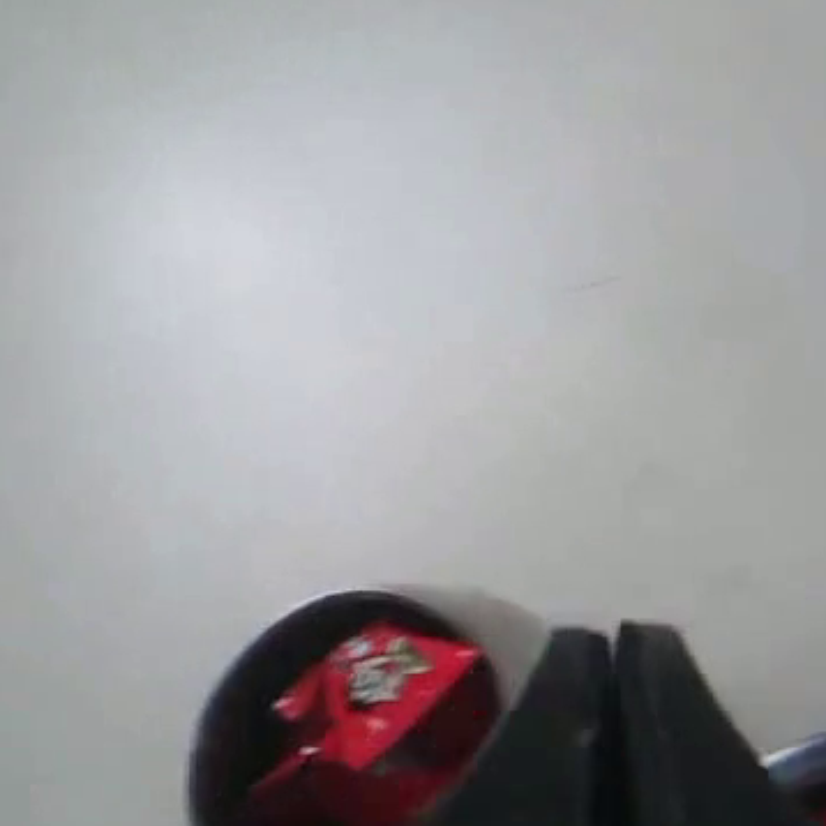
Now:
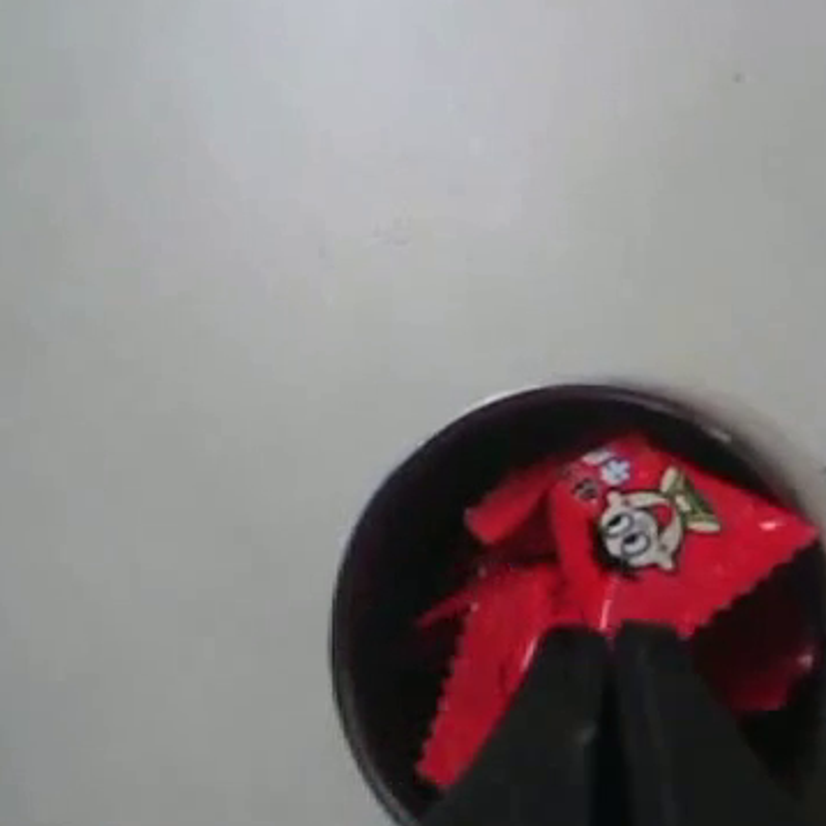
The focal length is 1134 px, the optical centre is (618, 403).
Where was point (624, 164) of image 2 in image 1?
[408, 440]
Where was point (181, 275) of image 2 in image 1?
[103, 595]
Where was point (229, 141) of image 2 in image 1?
[127, 489]
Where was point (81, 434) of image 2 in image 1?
[42, 735]
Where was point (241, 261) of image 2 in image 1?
[146, 574]
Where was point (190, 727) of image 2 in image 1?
out of view
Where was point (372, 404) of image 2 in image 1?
hidden
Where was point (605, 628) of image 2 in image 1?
[369, 742]
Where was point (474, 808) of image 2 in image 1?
on the gripper
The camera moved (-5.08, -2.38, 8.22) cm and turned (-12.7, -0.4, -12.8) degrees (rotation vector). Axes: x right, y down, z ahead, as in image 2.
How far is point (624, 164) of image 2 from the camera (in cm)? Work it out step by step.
Same point in image 1: (408, 440)
Lens distortion: small
Corrected for the turn = (408, 440) rotated by (12.7, 0.4, 12.8) degrees = (437, 140)
Disparity in x = 437 − 624 = -187 px
Pixels from centre = 437 − 618 = -181 px
Depth = (focal length × move right − pixels from centre × move ahead) / disparity = (1134 × (-5.08) − (-181) × 8.22) / (-187) = (-5760.72 − (-1487.82)) / (-187) = -4272.9 / (-187) = 22.8 cm
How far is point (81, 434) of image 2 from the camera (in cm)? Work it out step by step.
Same point in image 1: (42, 735)
Lens distortion: small
Corrected for the turn = (42, 735) rotated by (12.7, 0.4, 12.8) degrees = (37, 347)
Disparity in y = 347 − 434 = -87 px
Pixels from centre = 347 − 403 = -56 px
Depth = (focal length × move down − pixels from centre × move ahead) / disparity = (1134 × (-2.38) − (-56) × 8.22) / (-87) = (-2698.92 − (-460.32)) / (-87) = -2238.6 / (-87) = 25.7 cm
